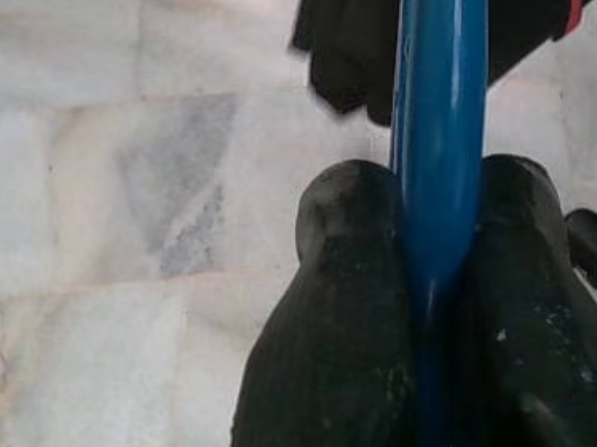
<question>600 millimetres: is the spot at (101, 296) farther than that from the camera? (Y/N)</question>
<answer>Y.</answer>
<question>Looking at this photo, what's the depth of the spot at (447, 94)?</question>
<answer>75 millimetres.</answer>
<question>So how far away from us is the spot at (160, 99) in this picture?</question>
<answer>876 millimetres.</answer>
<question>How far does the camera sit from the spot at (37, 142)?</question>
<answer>877 millimetres.</answer>
